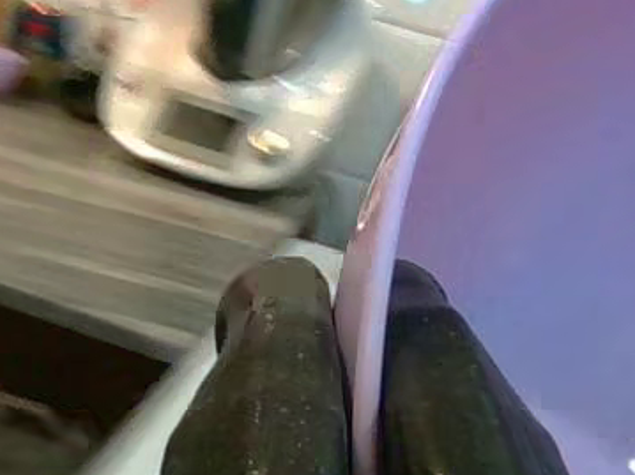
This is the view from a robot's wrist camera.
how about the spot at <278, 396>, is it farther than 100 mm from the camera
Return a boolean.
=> False
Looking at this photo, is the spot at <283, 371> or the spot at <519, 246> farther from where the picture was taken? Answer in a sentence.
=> Of the spot at <283, 371> and the spot at <519, 246>, the one sitting further away is the spot at <519, 246>.
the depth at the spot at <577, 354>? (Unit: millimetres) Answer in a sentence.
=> The distance between the lens and the spot at <577, 354> is 134 mm.
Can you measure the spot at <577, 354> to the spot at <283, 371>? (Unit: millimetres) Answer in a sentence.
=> The distance from the spot at <577, 354> to the spot at <283, 371> is 85 mm.
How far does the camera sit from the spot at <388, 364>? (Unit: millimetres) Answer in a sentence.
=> The scene depth at the spot at <388, 364> is 69 mm.
